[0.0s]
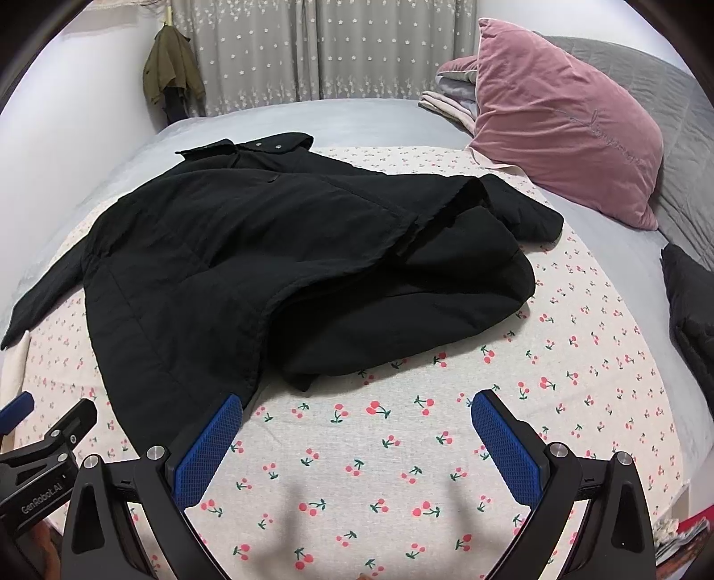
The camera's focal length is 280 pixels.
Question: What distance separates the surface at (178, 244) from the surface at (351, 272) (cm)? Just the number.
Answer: 23.9

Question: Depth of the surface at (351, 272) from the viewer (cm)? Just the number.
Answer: 20.5

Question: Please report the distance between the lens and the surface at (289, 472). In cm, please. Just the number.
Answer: 17.3

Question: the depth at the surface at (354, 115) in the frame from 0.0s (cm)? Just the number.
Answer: 76.4

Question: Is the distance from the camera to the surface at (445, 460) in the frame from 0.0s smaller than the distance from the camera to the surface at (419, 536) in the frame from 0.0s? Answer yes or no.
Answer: No.

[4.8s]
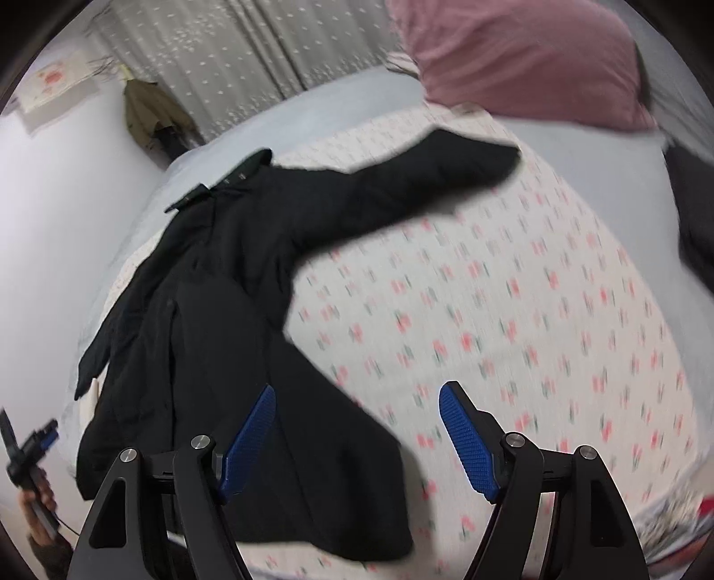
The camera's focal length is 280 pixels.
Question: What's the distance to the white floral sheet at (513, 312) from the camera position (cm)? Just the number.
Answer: 24.0

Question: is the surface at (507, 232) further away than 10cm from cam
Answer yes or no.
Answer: Yes.

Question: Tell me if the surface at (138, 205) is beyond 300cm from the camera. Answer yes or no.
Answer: No.

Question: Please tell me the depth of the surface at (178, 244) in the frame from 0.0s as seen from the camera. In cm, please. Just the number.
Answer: 28.4

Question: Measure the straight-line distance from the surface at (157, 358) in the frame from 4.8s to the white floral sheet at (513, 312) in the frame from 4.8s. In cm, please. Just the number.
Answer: 49.9

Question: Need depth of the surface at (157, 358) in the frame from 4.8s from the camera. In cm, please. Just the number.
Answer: 35.5

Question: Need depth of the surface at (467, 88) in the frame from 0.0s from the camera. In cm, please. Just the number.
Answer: 66.8

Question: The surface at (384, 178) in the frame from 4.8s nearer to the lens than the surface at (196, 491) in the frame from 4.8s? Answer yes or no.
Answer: No.

